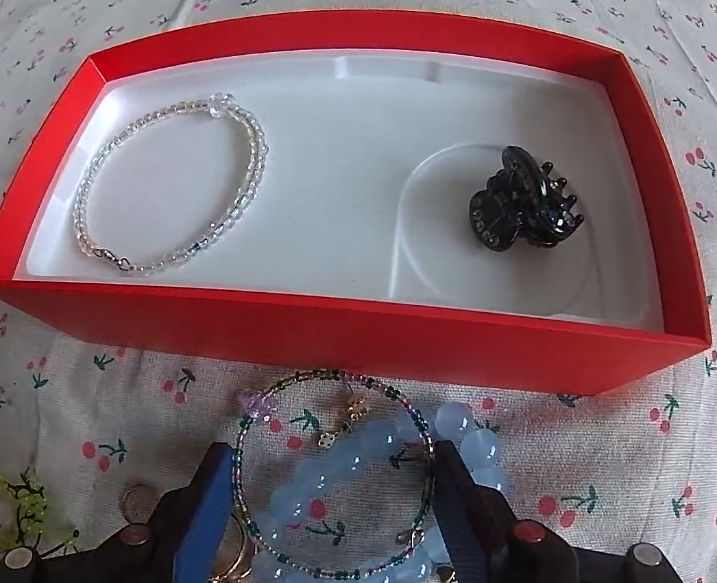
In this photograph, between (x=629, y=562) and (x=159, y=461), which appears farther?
(x=159, y=461)

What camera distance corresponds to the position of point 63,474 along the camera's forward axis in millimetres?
114

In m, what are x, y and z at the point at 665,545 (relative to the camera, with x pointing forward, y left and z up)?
(0.093, -0.105, -0.079)

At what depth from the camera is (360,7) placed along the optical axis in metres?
0.17

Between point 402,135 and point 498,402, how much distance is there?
8.1 cm

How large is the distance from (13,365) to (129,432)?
6.4 centimetres

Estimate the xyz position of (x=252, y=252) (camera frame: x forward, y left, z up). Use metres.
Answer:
(0.102, 0.026, 0.010)

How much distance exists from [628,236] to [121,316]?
129mm

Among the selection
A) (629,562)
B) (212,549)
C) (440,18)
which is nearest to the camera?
(629,562)

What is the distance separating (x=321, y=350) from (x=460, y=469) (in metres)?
0.05

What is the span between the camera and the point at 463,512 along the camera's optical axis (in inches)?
3.20

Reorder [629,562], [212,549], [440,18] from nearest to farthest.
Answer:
[629,562] < [212,549] < [440,18]

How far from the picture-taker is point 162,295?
0.08 m

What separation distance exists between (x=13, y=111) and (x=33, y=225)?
0.548 feet

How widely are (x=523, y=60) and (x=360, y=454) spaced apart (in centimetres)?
13.0

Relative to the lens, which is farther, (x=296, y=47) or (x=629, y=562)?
(x=296, y=47)

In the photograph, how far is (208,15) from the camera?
180mm

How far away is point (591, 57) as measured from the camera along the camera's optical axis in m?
0.10

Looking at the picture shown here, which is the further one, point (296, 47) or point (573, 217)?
point (296, 47)

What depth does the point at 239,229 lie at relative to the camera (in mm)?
104

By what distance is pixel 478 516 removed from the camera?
78mm

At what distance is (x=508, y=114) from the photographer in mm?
111

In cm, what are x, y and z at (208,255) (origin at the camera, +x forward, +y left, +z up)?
(10.2, 3.8, 1.0)
